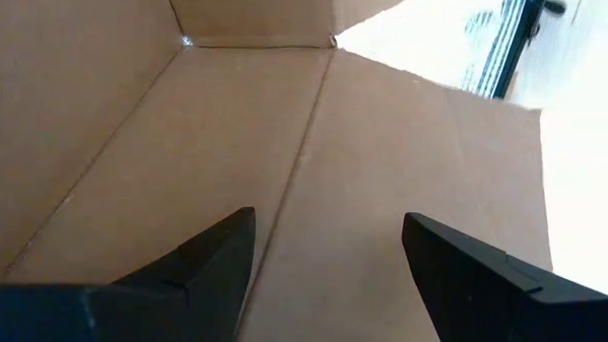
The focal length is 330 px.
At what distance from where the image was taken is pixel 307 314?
0.323ft

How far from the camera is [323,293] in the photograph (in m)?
0.103

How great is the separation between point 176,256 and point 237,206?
0.172 feet

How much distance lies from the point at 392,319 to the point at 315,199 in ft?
0.160

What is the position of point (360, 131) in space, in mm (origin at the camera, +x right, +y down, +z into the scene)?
(26, -18, 152)

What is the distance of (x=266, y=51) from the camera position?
0.627 feet

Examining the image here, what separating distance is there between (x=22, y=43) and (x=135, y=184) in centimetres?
6.4

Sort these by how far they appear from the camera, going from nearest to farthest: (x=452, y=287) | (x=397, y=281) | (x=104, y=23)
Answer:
(x=452, y=287) → (x=397, y=281) → (x=104, y=23)

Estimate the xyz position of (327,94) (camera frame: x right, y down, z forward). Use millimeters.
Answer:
(12, -38, 166)

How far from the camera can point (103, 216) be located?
12.6 cm

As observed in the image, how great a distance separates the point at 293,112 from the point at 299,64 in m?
0.038

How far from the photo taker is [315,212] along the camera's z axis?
122 millimetres

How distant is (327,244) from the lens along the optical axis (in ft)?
0.376

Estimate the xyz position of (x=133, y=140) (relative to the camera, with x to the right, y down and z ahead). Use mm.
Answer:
(-80, -14, 152)

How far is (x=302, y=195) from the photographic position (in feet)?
0.416

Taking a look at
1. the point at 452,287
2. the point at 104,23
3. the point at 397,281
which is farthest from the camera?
the point at 104,23

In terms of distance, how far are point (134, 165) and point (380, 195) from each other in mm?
105

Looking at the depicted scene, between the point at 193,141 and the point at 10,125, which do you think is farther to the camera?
the point at 193,141

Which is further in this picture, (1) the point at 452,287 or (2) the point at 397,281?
(2) the point at 397,281

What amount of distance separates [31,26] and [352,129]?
13.2 centimetres

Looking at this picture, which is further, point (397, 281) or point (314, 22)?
point (314, 22)

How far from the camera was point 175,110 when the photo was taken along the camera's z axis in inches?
6.46

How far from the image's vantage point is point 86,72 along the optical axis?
14.0 centimetres
